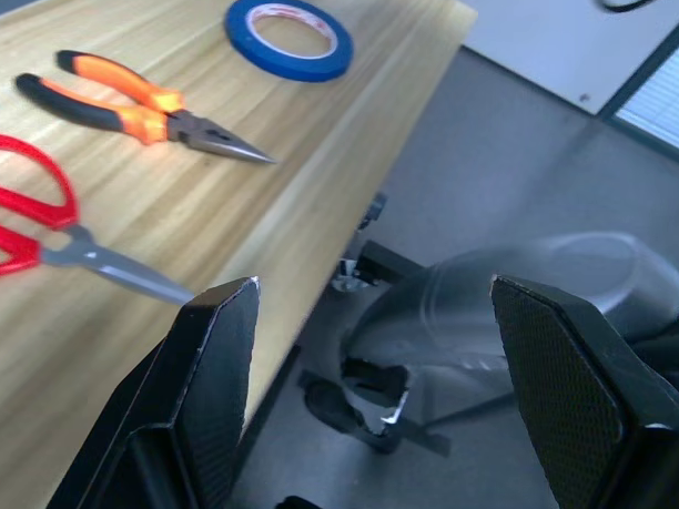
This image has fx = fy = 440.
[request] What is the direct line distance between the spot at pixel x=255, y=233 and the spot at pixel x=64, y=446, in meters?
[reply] 0.145 m.
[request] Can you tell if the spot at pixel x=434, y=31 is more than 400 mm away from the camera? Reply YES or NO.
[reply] YES.
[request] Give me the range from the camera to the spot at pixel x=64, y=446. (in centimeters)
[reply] 18.4 cm.
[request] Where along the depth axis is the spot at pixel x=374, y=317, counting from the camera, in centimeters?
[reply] 50.8 cm.
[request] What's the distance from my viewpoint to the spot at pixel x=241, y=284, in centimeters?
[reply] 9.8 cm.
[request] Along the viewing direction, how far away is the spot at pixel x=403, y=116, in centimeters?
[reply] 37.6 cm.
